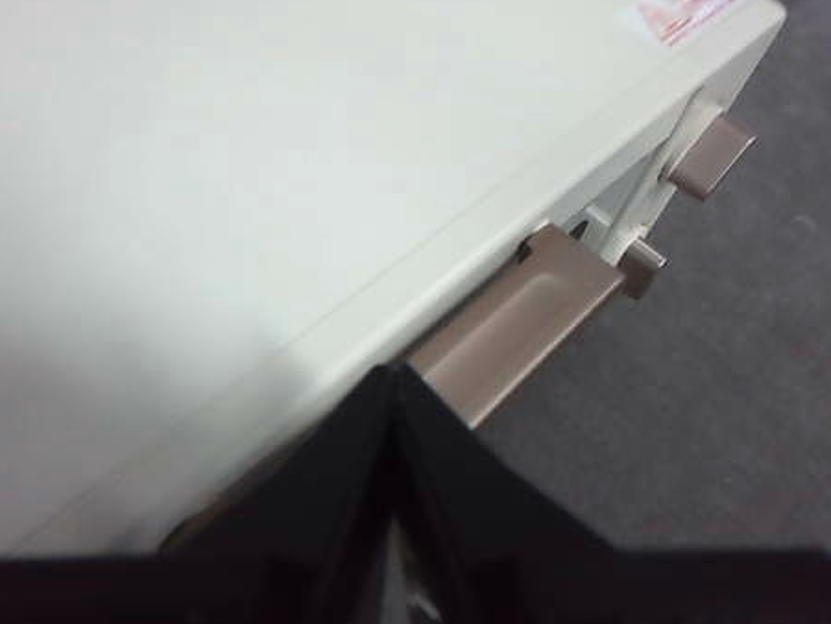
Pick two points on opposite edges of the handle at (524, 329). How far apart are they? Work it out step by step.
Physical span ≈ 2.4 cm
Edges: (483, 288), (549, 355)
Span in the image = √((549 − 483)² + (355 − 288)²) = 94 px
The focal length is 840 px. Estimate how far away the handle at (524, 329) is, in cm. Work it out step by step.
Depth = focal length × physical span ÷ span in the image = 840 × 2.4 ÷ 94 = 21.4 cm
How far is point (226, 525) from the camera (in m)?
0.084
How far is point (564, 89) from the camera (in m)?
0.256
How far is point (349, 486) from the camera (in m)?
0.092
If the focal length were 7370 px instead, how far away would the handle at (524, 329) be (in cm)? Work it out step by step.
Depth = focal length × physical span ÷ span in the image = 7370 × 2.4 ÷ 94 = 188.2 cm
